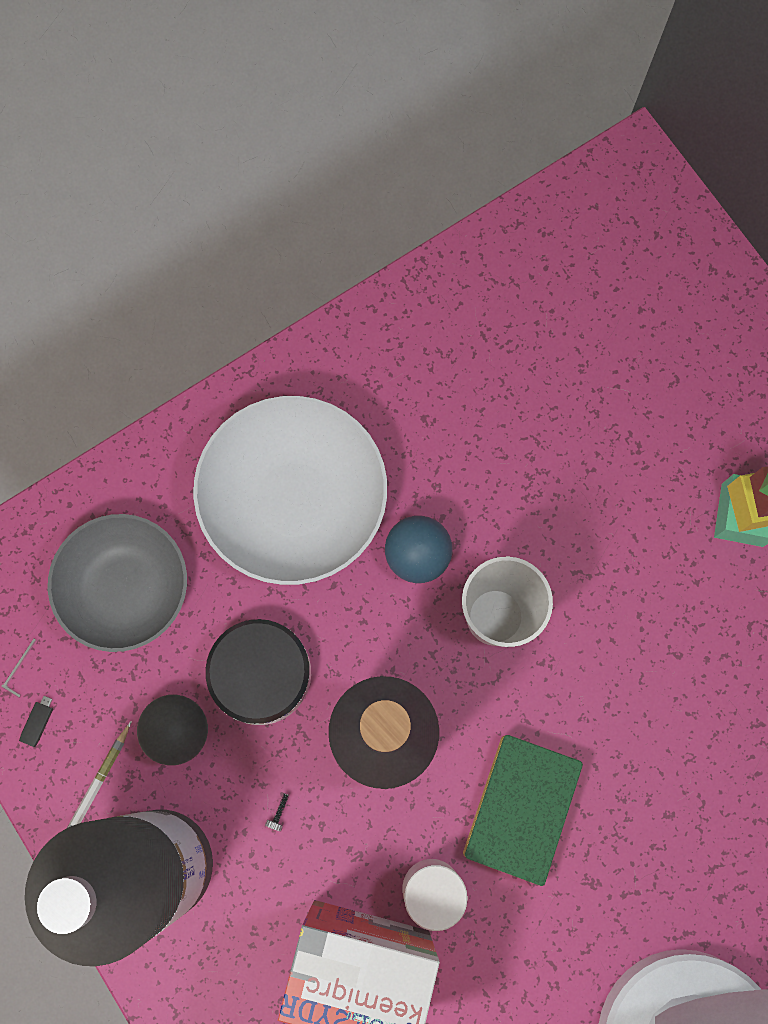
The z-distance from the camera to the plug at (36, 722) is 101.3 cm.
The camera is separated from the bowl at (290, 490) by 105.8 cm.
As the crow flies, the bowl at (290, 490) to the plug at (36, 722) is 28.6 cm.
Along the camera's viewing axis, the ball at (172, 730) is 96.3 cm out.
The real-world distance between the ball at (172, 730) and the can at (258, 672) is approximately 8.3 cm.
